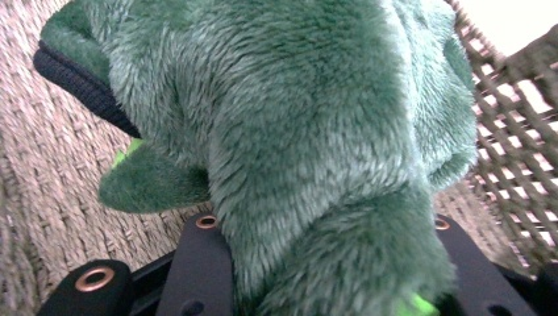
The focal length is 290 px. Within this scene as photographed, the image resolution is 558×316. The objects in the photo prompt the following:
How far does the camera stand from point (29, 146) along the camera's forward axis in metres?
0.170

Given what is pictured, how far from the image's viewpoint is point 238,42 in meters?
0.071

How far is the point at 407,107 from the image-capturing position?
0.069 m

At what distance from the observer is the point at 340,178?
66 mm

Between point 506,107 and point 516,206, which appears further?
point 516,206

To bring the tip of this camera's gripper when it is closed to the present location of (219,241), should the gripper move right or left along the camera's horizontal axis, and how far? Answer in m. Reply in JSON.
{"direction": "left", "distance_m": 0.026}

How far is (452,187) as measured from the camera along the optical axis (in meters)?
0.192

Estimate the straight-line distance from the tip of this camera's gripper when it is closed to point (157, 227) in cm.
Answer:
10.3

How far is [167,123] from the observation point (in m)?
0.084

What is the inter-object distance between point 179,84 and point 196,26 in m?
0.016

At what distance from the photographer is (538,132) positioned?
0.144m

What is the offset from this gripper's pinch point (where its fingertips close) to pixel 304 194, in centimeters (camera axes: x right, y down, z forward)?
(-0.4, 0.2, -4.7)

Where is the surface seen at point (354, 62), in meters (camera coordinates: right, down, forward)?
(0.019, -0.023, 0.069)

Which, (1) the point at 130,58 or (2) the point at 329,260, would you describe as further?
(1) the point at 130,58

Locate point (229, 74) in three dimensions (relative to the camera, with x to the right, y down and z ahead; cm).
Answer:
(-1.2, -2.1, 7.2)

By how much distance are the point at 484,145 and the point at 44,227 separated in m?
0.263

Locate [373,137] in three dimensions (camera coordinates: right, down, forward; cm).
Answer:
(2.2, -0.5, 6.7)

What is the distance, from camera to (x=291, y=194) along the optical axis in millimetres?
66

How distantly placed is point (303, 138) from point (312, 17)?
0.031 m

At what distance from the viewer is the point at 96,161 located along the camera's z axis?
0.172 metres

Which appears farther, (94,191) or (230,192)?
(94,191)

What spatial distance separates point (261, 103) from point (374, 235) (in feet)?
0.130

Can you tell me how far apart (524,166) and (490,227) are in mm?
50

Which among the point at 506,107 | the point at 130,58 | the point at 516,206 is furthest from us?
the point at 516,206

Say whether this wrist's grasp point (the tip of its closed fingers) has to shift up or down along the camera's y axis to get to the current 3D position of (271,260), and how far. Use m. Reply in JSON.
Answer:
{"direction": "down", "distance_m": 0.017}

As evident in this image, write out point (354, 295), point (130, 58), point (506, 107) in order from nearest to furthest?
point (354, 295), point (130, 58), point (506, 107)

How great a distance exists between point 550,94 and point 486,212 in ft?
0.295
